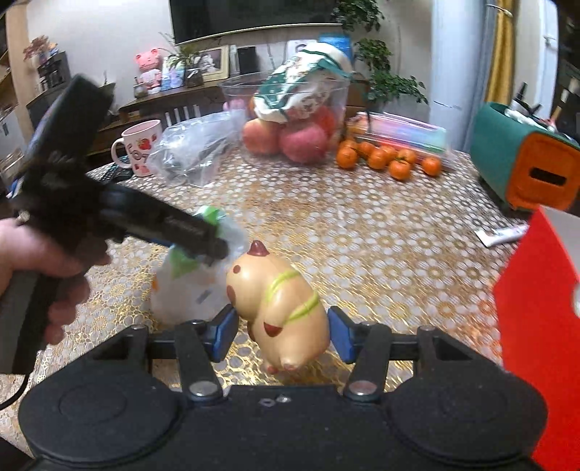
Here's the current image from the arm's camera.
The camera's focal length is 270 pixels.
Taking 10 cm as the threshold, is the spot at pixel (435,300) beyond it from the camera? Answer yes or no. yes
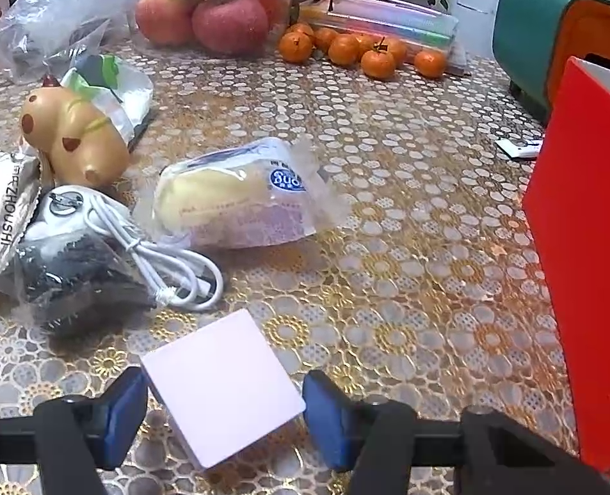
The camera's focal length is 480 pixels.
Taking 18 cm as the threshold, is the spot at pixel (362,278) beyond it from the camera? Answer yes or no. yes
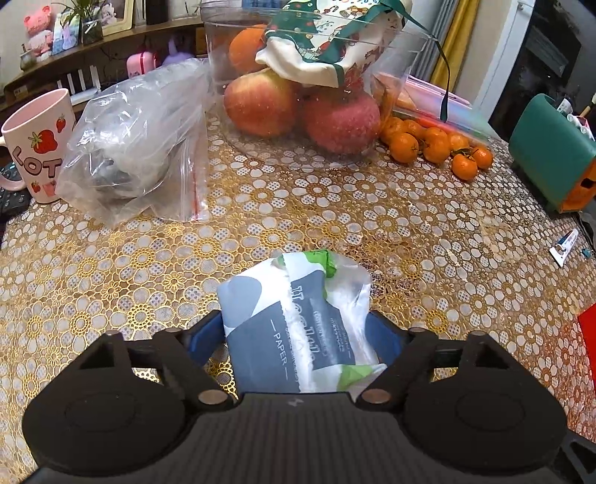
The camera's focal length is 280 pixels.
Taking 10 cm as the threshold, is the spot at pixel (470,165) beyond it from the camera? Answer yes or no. yes
